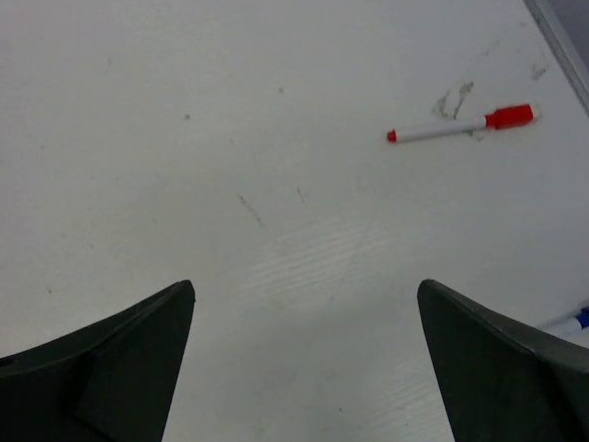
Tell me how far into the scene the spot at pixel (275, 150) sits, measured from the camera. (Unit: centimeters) 29.9 centimeters from the camera.
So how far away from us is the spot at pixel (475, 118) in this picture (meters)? It's roughly 0.291 meters from the lens.
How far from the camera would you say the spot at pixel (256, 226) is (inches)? The depth is 11.3 inches.
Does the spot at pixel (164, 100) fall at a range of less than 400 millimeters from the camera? Yes.
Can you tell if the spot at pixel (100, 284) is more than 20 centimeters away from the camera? Yes.
